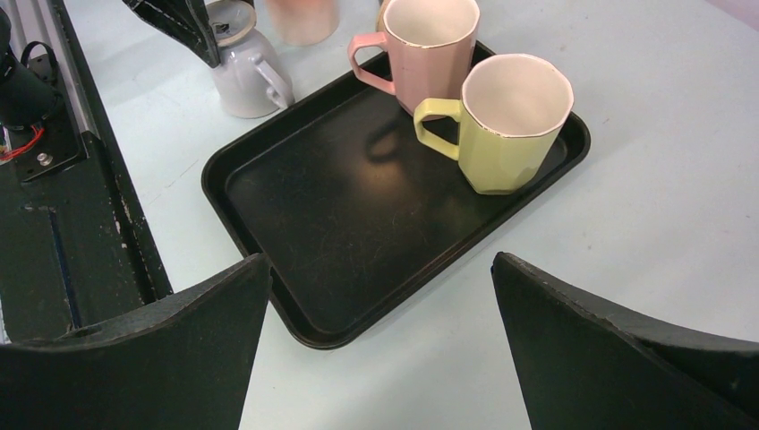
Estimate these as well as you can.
1. Which image direction, right or left, takes a centred tool toward the mug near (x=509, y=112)?
right
2. Fill the blank with right or left so the sentence is incorrect for the camera view: 'The gripper is not to the ___ of the mug.'
left
